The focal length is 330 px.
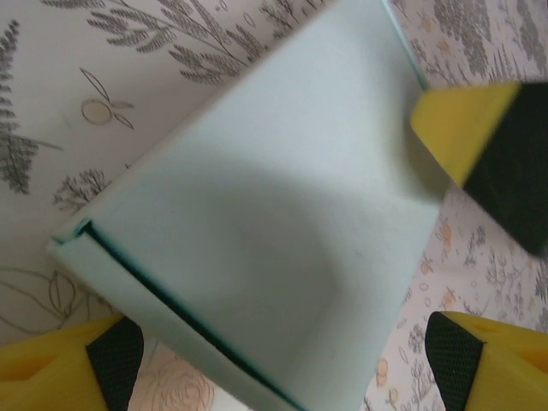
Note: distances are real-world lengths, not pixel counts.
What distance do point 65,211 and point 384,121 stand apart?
117 millimetres

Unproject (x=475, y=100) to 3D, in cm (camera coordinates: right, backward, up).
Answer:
(6.6, -11.0, 3.5)

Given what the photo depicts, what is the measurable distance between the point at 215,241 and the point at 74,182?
0.172ft

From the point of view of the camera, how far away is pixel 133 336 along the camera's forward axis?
0.293 feet

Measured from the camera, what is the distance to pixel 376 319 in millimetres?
119

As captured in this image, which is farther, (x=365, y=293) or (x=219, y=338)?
(x=365, y=293)

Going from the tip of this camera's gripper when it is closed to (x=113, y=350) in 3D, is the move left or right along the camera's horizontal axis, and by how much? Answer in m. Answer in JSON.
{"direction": "left", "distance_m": 0.041}

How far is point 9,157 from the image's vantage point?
0.300ft

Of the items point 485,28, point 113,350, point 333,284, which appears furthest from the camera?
point 485,28

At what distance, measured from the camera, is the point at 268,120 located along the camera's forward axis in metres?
0.096

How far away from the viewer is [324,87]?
11.2 centimetres

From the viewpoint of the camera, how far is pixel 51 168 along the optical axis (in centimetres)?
9.7

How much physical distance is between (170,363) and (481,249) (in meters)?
0.273

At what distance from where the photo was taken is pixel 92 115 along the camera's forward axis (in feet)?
0.345

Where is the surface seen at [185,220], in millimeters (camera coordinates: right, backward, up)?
(-21, -78, -3)

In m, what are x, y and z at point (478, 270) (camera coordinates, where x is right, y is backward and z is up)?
(0.168, -0.276, -0.054)

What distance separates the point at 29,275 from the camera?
0.092m

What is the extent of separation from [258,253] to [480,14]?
0.388m

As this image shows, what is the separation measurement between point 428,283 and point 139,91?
0.681 ft

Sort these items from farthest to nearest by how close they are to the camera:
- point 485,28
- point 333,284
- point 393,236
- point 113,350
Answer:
point 485,28 > point 393,236 > point 333,284 > point 113,350

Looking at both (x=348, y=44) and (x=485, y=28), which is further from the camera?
(x=485, y=28)

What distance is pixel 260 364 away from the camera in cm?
8.7

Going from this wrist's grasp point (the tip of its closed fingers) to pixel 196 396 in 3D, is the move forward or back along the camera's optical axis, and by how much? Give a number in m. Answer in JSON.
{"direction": "forward", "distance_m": 0.024}

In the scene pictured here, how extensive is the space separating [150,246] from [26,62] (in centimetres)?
7.1

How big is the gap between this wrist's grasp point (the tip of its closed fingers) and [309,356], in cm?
1.4

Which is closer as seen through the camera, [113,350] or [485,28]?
[113,350]

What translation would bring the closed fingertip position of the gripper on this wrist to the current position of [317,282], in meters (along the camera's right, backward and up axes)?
(0.011, -0.009, 0.011)
